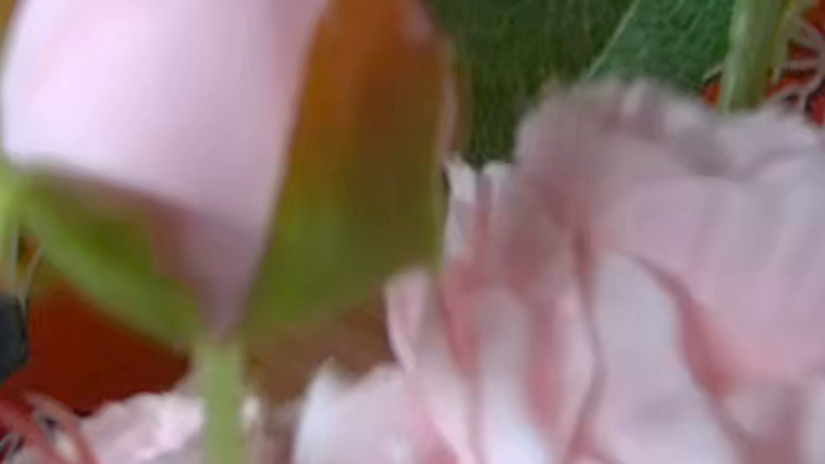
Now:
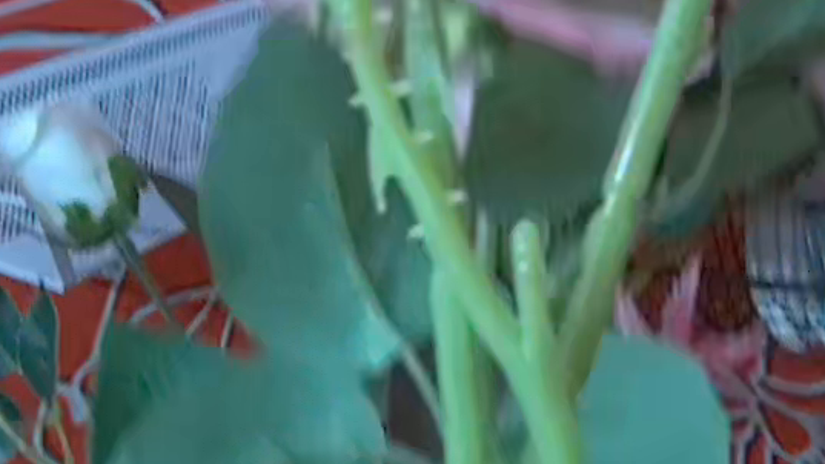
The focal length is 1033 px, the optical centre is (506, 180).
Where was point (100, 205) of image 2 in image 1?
out of view
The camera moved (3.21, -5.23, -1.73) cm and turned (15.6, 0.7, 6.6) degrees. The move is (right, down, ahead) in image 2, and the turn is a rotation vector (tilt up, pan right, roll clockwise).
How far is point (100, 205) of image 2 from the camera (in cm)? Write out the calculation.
Same point in image 1: out of view, so can't triangulate
Depth by eye ≈ 40.1 cm
